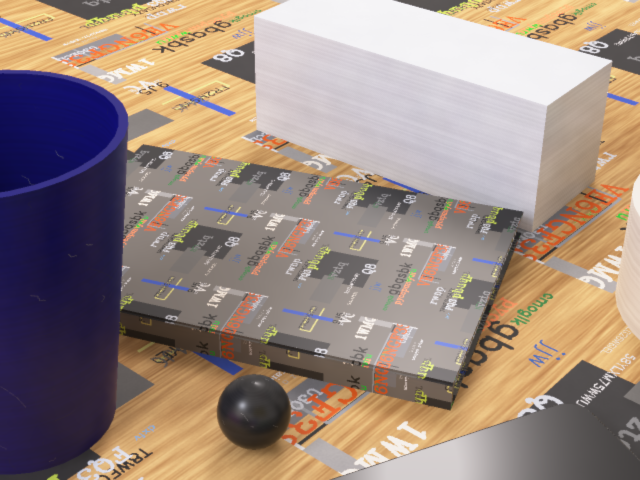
<question>How far from the camera would you say the block near (x=433, y=101) is in inches? Just the number.</question>
<answer>21.1</answer>
<question>When you look at this picture and think about how far things are from the camera, which would you say is nearer, the ball near (x=253, y=411) or the book near (x=310, y=272)?</question>
<answer>ball</answer>
<question>What's the depth to the spot at pixel (x=133, y=244) in inches? Just the number.</question>
<answer>19.6</answer>
<question>Give me the depth of the spot at pixel (x=445, y=3). I need it in inches. Just the number.</question>
<answer>30.7</answer>
<question>What's the depth to the spot at pixel (x=355, y=291) in inches? Just the number.</question>
<answer>18.5</answer>
<question>The block near (x=433, y=101) to the ball near (x=253, y=411), how far in inches? Just the number.</question>
<answer>8.0</answer>
<question>From this vantage point, how far off is the spot at pixel (x=246, y=313) in inches? Just the number.</question>
<answer>17.9</answer>
<question>Any idea how far the spot at pixel (x=507, y=232) is from the book near (x=310, y=272) in inches? Just the number.</question>
<answer>3.6</answer>
